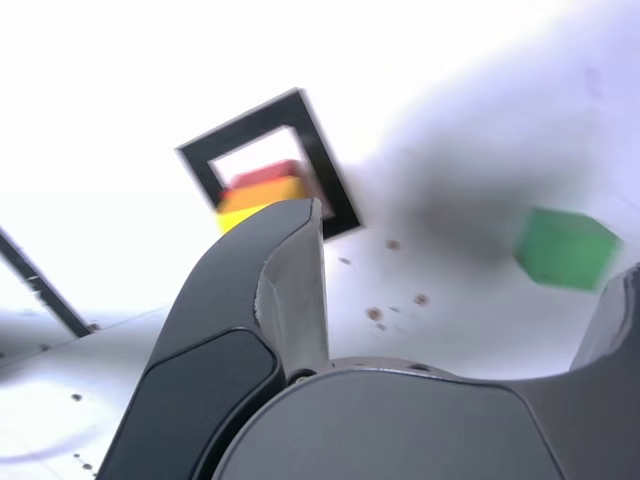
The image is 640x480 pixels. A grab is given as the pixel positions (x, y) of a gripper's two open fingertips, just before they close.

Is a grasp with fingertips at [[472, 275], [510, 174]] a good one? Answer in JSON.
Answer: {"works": false, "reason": "misses"}

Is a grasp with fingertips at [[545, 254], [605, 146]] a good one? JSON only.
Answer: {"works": false, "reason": "finger_hits_object"}

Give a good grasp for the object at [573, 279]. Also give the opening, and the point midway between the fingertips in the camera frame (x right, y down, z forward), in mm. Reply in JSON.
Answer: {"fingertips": [[539, 289], [590, 191]], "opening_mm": 76, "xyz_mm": [167, 2, 262]}

